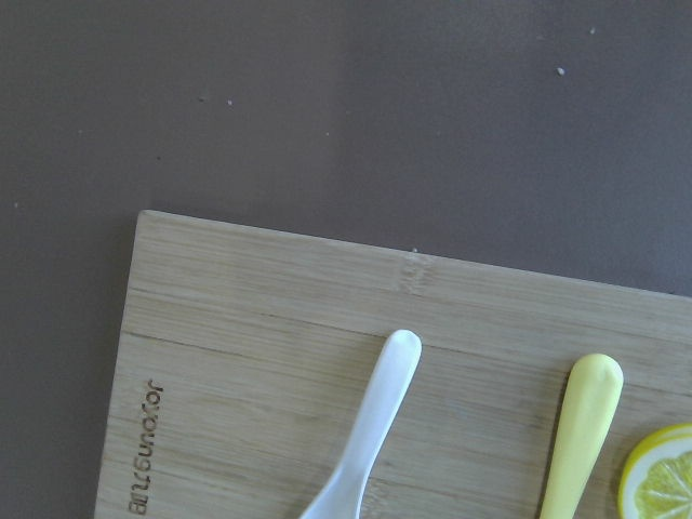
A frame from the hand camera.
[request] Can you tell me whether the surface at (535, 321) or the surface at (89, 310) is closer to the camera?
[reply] It looks like the surface at (535, 321) is nearer.
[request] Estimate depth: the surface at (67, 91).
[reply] It's 0.279 m away.
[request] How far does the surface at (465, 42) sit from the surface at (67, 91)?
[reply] Around 0.218 m, point to point.
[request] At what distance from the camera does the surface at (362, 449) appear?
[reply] Maybe 0.222 m.
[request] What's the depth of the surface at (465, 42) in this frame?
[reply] Approximately 0.247 m.
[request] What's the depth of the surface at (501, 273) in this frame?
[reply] That's 0.230 m.
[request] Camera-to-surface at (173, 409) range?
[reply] Looks like 0.252 m.
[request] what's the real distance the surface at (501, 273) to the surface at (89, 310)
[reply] Looks like 0.221 m.
